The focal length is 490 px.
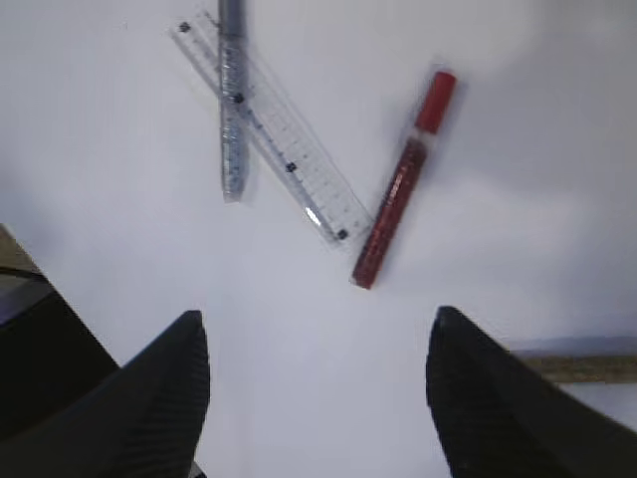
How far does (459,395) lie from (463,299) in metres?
0.199

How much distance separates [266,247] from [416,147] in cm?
11.2

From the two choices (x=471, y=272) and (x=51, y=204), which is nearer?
(x=471, y=272)

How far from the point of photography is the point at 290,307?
31.1cm

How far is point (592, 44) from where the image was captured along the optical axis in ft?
0.868

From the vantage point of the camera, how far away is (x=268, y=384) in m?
0.319

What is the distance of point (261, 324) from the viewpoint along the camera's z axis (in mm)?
316

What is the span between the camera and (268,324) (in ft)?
1.034

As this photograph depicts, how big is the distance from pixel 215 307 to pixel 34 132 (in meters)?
0.173

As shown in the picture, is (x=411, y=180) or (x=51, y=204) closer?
(x=411, y=180)

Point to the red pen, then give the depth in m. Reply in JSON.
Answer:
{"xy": [398, 194], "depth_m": 0.281}

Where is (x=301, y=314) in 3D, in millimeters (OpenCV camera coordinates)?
(-12, 60, 310)

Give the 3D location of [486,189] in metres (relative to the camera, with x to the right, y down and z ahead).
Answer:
(0.095, -0.018, 0.281)

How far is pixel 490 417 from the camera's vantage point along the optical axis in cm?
8.4

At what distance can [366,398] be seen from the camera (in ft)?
1.002

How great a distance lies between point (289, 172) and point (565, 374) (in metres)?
0.193

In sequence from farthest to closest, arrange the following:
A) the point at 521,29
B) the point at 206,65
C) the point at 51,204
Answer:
the point at 51,204
the point at 206,65
the point at 521,29

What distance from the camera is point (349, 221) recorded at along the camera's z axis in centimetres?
29.7
